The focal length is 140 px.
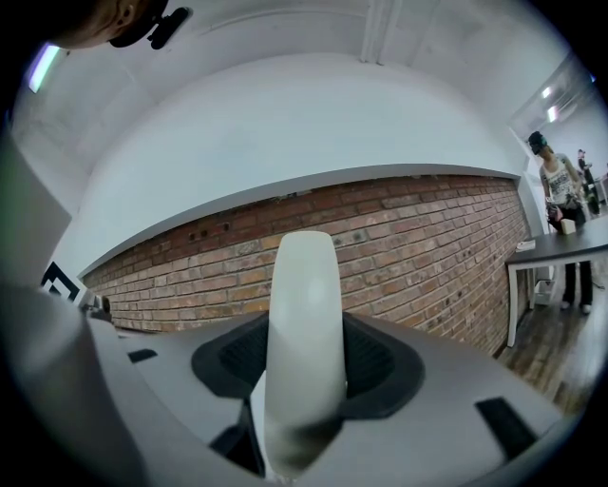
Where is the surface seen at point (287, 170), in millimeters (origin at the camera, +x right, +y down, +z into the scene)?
(-67, -255, 475)

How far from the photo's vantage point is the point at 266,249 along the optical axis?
0.567 m

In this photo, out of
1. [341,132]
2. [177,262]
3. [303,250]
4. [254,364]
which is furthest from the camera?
[177,262]

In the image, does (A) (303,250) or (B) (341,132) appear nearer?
(A) (303,250)

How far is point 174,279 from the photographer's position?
0.547 m

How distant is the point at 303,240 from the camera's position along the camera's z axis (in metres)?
0.119

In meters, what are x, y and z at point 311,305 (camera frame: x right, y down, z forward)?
(0.003, 0.039, 0.084)

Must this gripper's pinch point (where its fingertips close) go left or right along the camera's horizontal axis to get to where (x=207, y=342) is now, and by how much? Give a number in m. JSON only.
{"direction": "left", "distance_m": 0.032}

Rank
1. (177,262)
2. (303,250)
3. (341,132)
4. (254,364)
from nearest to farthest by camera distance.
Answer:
(254,364) < (303,250) < (341,132) < (177,262)

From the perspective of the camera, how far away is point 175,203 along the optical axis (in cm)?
46.9

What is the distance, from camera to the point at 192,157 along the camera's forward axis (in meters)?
0.517

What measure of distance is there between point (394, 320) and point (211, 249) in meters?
0.842

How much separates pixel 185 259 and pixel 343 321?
768 millimetres

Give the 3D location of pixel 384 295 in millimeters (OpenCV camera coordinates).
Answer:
(315, 213, 520)

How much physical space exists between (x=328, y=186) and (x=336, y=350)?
2.064ft

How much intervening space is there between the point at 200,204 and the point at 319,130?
0.565m

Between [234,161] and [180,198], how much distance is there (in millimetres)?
278

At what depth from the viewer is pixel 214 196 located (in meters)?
0.464

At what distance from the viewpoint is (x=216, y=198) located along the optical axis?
462 mm

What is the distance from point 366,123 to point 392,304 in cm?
81.9

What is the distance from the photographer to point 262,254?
56.3cm

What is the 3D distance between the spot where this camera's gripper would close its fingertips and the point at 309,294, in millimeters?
28

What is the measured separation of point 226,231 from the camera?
58.5 centimetres

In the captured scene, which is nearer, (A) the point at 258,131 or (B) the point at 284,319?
(B) the point at 284,319

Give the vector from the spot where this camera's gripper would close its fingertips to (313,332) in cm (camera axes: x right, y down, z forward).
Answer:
(1.2, -0.1, -3.0)

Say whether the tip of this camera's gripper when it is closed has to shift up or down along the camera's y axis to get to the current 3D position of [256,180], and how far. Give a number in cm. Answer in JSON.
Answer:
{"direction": "up", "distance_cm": 27.4}

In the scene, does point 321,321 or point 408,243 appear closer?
point 321,321
